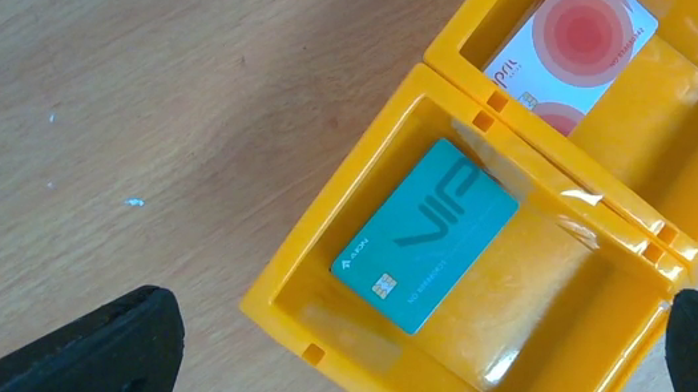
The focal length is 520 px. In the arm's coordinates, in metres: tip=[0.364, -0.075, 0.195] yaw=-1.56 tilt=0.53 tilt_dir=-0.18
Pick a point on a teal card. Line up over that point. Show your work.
Teal card: pixel (443, 215)
Where the gripper would land: (388, 222)
Error right in the picture ~ 0.028 m
Error up in the picture ~ 0.004 m
Picture right, in the arm's axes = (cos(yaw), sin(yaw)) = (cos(-1.56), sin(-1.56)) = (0.011, -1.000)
Picture up, in the arm's axes = (-sin(yaw), cos(yaw)) = (1.000, 0.011)
Move = error right * picture right + error up * picture up = 0.028 * (0.011, -1.000) + 0.004 * (1.000, 0.011) = (0.004, -0.028) m
New position = tip + move = (0.364, -0.075) + (0.004, -0.028) = (0.368, -0.103) m
Length of the move = sqrt(0.004**2 + (-0.028)**2) = 0.028 m
Lined up before the move (within 0.02 m)? 0.028 >= 0.02, so no
